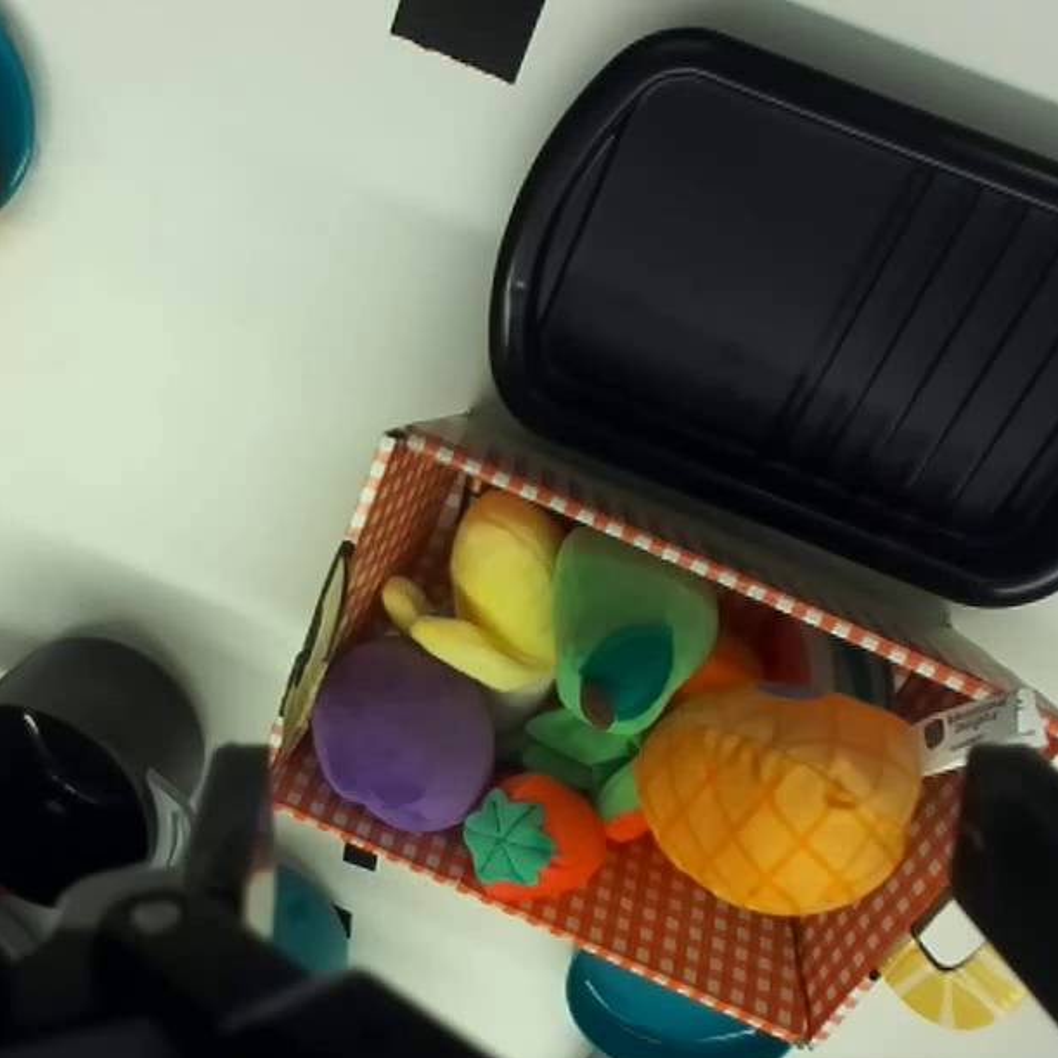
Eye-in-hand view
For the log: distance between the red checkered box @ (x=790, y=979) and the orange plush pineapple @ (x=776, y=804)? 148 millimetres
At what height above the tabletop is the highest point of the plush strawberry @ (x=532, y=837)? 108 millimetres
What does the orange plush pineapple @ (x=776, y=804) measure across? 94 millimetres
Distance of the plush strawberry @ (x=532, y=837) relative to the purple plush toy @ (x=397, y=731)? 68 millimetres
